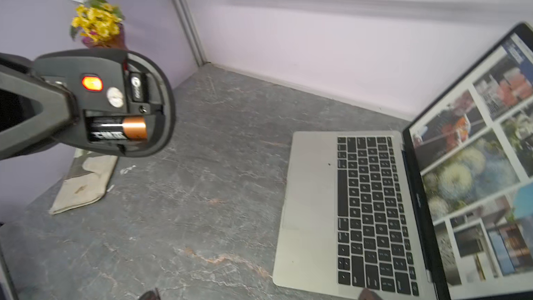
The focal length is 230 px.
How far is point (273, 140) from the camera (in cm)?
52.8
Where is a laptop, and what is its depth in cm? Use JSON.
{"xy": [438, 215], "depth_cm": 33.5}
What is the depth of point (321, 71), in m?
0.581
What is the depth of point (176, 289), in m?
0.375
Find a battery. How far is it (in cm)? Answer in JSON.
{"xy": [120, 127], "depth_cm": 13.7}
